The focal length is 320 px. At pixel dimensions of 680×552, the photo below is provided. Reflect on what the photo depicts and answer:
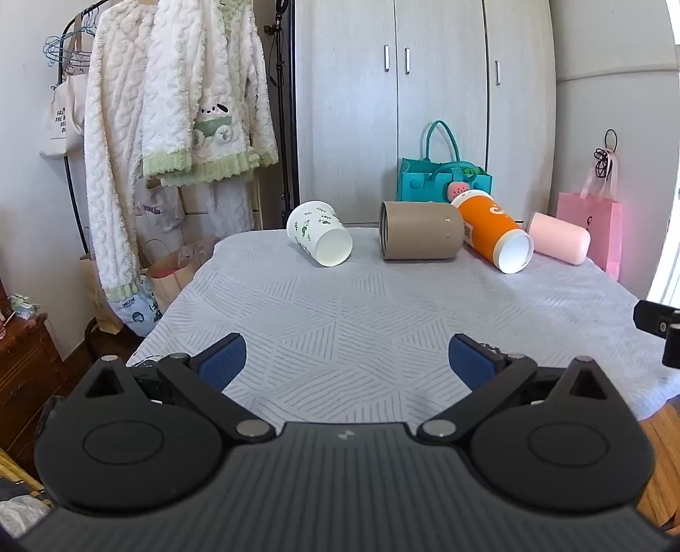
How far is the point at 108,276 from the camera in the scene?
706 millimetres

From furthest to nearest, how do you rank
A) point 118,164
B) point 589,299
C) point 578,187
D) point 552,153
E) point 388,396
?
point 552,153 > point 578,187 > point 118,164 > point 589,299 > point 388,396

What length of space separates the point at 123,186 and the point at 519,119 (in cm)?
136.8

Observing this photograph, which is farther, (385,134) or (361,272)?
(385,134)

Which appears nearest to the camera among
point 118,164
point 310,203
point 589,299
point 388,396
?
point 388,396

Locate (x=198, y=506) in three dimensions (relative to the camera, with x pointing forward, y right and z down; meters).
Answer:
(0.036, -0.024, 0.040)

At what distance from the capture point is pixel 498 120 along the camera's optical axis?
99.6 cm

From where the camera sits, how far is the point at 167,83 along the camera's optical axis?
1.701ft

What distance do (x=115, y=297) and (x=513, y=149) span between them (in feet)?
4.74

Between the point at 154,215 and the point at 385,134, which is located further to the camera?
the point at 154,215

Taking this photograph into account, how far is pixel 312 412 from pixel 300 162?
0.96 meters

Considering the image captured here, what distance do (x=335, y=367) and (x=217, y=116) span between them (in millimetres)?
685

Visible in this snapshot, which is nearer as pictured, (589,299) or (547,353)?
(547,353)

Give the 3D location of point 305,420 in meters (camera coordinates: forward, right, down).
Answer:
(0.184, -0.024, 0.100)

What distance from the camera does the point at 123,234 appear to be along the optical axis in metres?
0.72

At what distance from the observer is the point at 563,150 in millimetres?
1014

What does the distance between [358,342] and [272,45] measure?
135.2 centimetres

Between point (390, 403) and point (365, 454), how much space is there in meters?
0.16

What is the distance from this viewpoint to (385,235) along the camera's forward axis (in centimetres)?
39.4

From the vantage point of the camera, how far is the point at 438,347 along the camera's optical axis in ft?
0.82

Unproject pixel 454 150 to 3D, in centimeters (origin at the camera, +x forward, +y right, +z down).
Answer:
(102.4, 39.1, -39.9)

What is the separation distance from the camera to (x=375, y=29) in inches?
33.51

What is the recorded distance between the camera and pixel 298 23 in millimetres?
826
